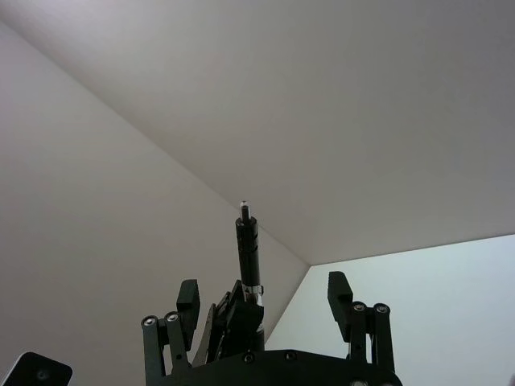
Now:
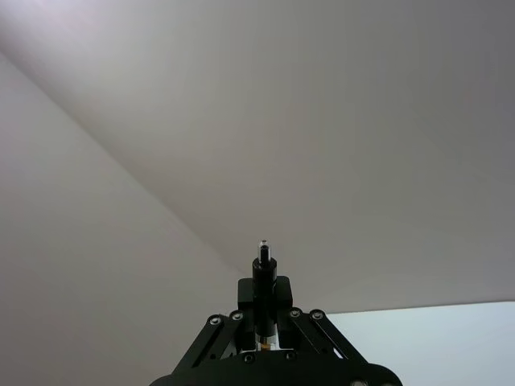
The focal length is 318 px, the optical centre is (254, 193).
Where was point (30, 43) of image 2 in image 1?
[32, 14]
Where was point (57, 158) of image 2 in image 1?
[76, 131]
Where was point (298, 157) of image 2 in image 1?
[311, 103]
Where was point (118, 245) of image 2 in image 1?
[144, 209]
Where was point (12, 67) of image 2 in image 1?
[19, 43]
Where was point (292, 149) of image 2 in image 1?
[303, 96]
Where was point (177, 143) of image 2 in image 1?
[189, 103]
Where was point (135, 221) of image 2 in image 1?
[157, 185]
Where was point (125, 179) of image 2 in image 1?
[142, 146]
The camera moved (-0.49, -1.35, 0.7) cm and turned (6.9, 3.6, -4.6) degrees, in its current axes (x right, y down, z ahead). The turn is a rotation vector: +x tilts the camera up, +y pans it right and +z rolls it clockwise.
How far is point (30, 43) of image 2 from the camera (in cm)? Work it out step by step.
Same point in image 1: (32, 14)
Lens distortion: small
With the camera's turn undone = (32, 14) rotated by (-6.9, -3.6, 4.6) degrees = (30, 38)
Shift in y = 38 − 43 = -5 px, too small to triangulate
Estimated depth ≈ 64.1 cm
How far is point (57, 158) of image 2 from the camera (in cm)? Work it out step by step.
Same point in image 1: (76, 131)
Lens distortion: small
With the camera's turn undone = (76, 131) rotated by (-6.9, -3.6, 4.6) degrees = (57, 153)
Shift in y = 153 − 158 = -5 px, too small to triangulate
Estimated depth ≈ 73.2 cm
